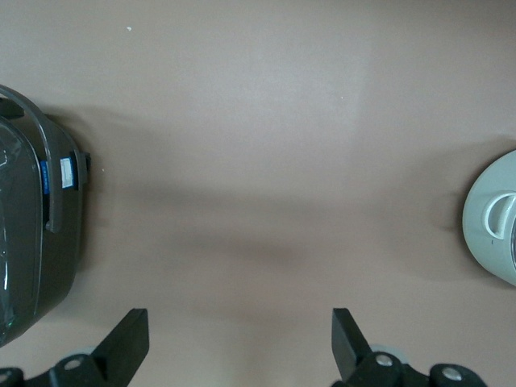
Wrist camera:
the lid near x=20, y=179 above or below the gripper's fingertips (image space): above
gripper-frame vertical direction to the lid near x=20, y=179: up
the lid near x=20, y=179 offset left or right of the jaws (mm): left 305
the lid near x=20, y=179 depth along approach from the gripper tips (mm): 248
